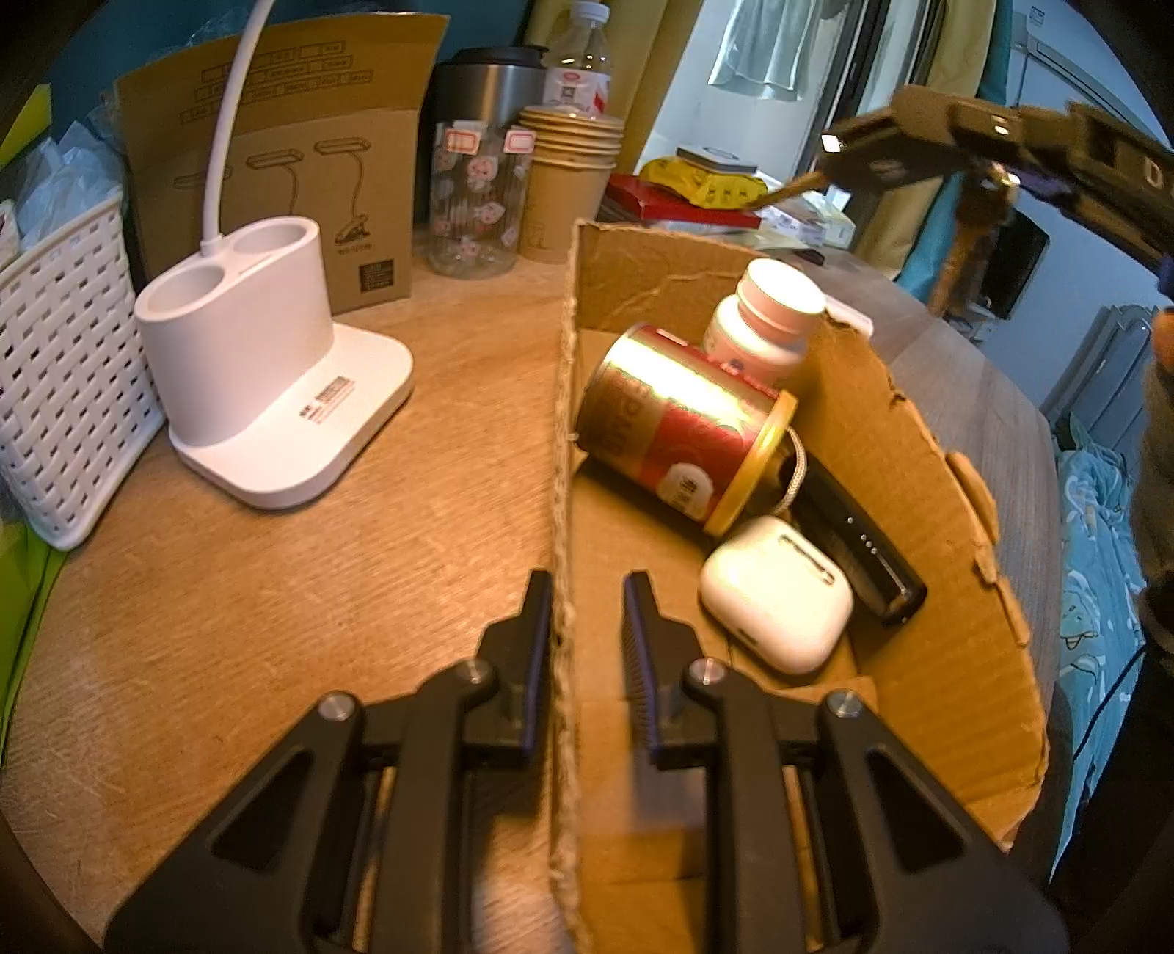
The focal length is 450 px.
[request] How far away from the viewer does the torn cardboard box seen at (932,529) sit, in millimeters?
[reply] 115 millimeters
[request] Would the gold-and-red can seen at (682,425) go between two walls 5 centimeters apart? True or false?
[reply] False
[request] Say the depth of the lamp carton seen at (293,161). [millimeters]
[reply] 145 millimeters
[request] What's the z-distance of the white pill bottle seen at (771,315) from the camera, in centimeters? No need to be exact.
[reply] 15 centimeters
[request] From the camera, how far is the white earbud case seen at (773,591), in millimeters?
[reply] 127 millimeters
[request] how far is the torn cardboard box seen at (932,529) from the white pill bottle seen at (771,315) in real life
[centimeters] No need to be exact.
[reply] 9 centimeters
